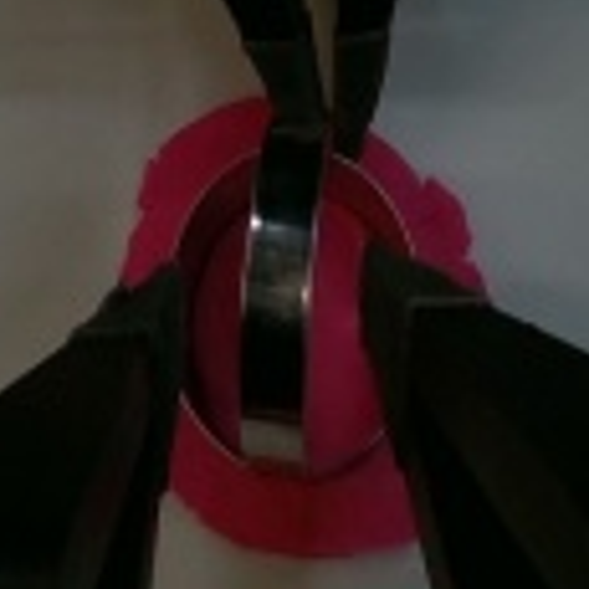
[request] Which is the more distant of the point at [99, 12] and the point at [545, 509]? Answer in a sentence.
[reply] The more distant is the point at [99, 12].
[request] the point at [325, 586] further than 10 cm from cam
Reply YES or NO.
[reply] YES
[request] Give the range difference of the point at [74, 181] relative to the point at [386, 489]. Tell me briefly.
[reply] 3.5 cm behind.
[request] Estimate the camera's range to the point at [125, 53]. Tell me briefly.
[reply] 22.9 cm, roughly.
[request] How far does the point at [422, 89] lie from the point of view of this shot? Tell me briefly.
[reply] Looks like 22.2 cm.
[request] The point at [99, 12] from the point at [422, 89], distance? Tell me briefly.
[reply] About 9.6 cm, straight-line.
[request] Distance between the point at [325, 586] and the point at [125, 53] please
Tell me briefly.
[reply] Estimated: 12.3 cm.
